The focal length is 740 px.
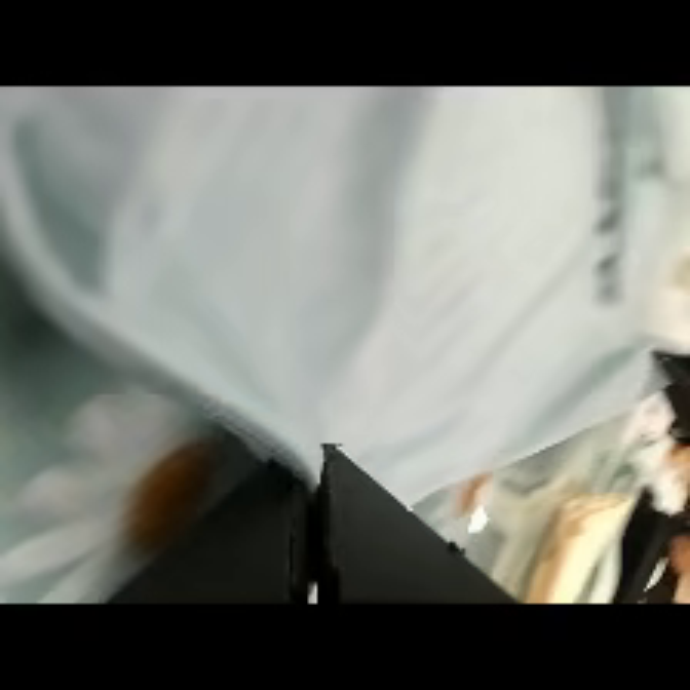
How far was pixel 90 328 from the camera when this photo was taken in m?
0.201

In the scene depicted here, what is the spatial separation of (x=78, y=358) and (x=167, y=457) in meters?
0.056

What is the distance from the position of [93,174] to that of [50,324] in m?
0.040

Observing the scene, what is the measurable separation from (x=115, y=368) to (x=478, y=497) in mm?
373

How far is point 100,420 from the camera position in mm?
216

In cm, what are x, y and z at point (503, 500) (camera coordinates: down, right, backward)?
(11.3, 14.2, -57.9)

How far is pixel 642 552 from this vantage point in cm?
116.9

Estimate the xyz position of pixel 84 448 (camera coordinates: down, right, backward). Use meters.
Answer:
(0.027, -0.069, -0.216)

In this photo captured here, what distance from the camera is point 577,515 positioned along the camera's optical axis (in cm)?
78.5

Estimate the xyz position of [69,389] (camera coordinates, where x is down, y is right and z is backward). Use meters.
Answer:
(0.009, -0.069, -0.203)

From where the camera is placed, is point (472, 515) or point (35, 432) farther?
point (472, 515)

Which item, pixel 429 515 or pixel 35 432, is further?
pixel 429 515

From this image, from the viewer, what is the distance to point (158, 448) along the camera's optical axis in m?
0.240

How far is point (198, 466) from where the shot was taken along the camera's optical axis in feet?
0.847

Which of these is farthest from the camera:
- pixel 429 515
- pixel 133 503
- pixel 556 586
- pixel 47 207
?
pixel 556 586

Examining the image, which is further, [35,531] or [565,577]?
[565,577]

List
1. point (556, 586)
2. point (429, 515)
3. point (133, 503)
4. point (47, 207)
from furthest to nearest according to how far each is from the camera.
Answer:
point (556, 586), point (429, 515), point (133, 503), point (47, 207)

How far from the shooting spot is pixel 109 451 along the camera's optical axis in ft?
0.734

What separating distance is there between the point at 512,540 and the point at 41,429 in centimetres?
52.3

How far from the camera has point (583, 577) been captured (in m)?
0.875

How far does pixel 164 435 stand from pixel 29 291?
75mm

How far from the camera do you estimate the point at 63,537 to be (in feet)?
0.731
